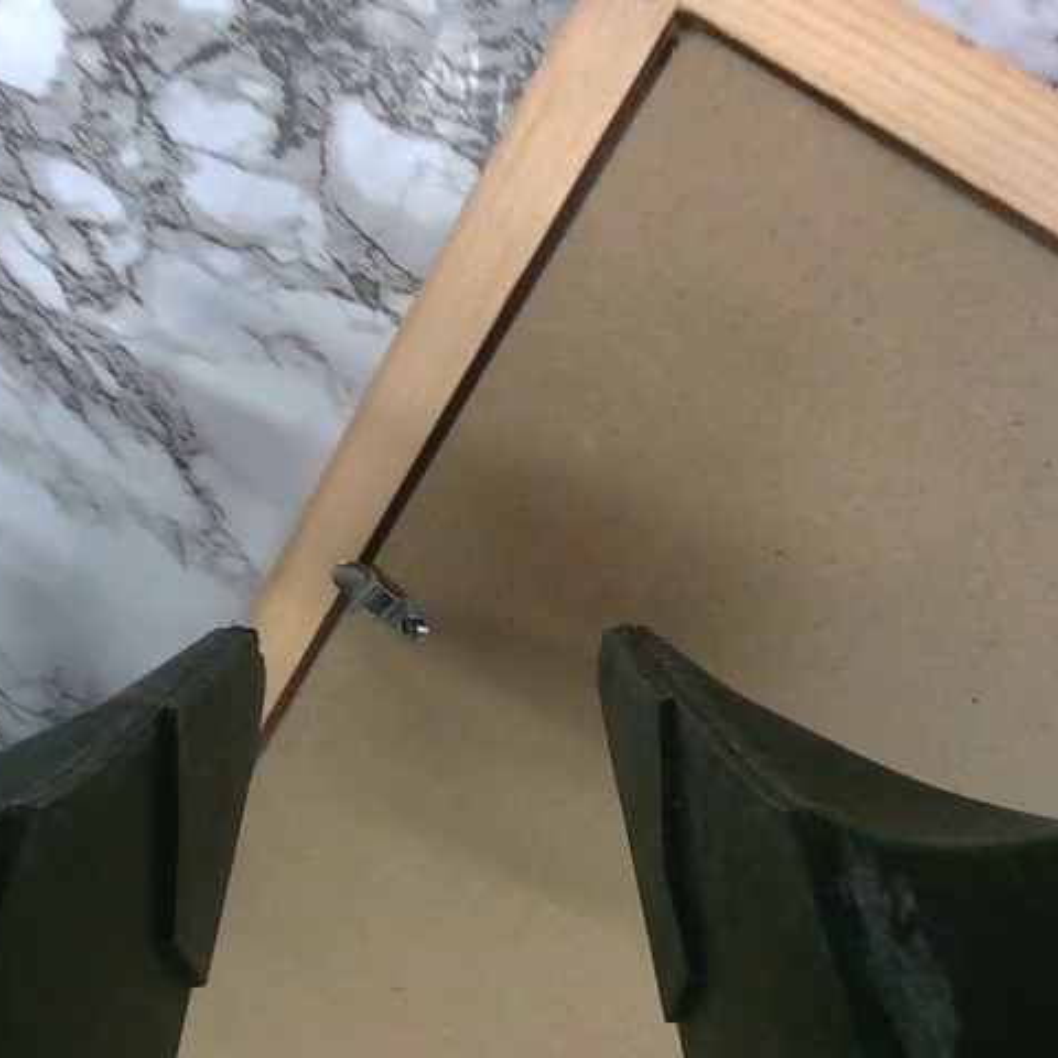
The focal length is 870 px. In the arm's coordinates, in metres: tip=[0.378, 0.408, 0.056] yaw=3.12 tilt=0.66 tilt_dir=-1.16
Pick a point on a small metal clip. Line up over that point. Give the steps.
Small metal clip: at (380, 600)
Where the gripper would land: (474, 599)
Offset right in the image ~ -0.019 m
Offset up in the image ~ 0.000 m
Image right, in the arm's axes = (cos(yaw), sin(yaw)) = (cos(3.12), sin(3.12)) = (-1.000, 0.022)
Image up, in the arm's axes = (-sin(yaw), cos(yaw)) = (-0.022, -1.000)
Move = offset right * image right + offset up * image up = -0.019 * (-1.000, 0.022) + 0.000 * (-0.022, -1.000) = (0.019, 0.000) m
New position = tip + move = (0.378, 0.408) + (0.019, 0.000) = (0.397, 0.408) m
Length of the move = sqrt(0.019**2 + 0.000**2) = 0.019 m
Lined up to begin with (within 0.02 m)? 0.019 < 0.02, so yes
